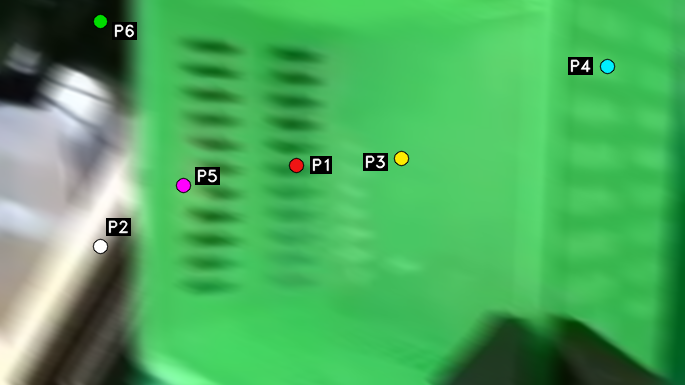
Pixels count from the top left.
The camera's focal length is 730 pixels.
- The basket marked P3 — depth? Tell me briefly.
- In camera coordinates, the basket marked P3 has a depth of 19.8cm.
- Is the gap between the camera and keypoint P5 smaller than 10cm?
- no
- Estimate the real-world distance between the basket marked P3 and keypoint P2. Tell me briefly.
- distance from the basket marked P3 to keypoint P2 is roughly 23.4cm
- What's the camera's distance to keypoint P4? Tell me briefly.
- From the lens, keypoint P4 is about 11.1cm away.
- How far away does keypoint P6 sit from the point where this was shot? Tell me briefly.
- Keypoint P6 appears at a camera distance of 27.2cm.
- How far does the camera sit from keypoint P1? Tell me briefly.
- The range from the camera to keypoint P1 is 22.1cm.
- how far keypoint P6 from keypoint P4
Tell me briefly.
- The direct distance between keypoint P6 and keypoint P4 works out to 20.6cm.
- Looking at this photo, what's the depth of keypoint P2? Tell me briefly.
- Keypoint P2 sits 38.7cm from the camera.
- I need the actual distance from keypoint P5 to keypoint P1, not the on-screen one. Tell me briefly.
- From keypoint P5 to keypoint P1 it is 3.2cm.
